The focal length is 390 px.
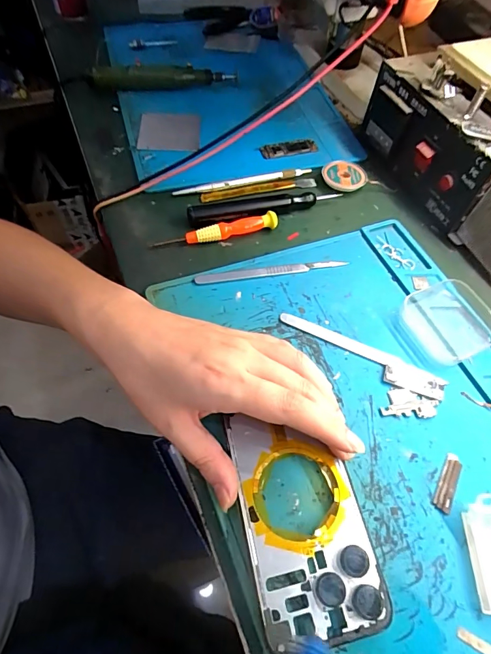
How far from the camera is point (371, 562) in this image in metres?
0.217

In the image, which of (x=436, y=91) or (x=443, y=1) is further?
(x=443, y=1)

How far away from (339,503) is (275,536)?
0.143 feet

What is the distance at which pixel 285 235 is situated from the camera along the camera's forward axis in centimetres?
36.1

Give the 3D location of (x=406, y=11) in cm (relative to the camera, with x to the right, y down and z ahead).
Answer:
(11.8, -23.1, 28.4)

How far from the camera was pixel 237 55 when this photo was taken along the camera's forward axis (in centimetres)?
51.6

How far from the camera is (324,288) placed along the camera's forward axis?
0.329m

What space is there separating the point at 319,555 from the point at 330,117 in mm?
454

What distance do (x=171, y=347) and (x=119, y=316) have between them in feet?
0.140

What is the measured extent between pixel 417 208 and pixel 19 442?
50.0 centimetres

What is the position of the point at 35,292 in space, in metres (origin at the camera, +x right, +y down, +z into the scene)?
(-0.156, -0.026, 0.288)

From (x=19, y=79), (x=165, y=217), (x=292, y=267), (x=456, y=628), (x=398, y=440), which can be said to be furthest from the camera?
(x=19, y=79)

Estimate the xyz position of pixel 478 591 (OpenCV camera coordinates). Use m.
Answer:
(0.131, 0.149, 0.218)

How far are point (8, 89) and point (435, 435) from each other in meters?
1.031

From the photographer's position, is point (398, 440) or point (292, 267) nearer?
point (398, 440)

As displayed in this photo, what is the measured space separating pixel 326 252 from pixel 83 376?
905mm

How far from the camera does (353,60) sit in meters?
0.472

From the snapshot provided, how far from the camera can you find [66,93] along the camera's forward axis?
1.518ft

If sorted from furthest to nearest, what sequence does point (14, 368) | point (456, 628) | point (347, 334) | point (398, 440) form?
point (14, 368), point (347, 334), point (398, 440), point (456, 628)

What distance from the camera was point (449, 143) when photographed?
32.4 cm

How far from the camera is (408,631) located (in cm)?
20.9

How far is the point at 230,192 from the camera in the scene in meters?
0.388

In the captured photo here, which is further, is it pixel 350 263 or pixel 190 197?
pixel 190 197
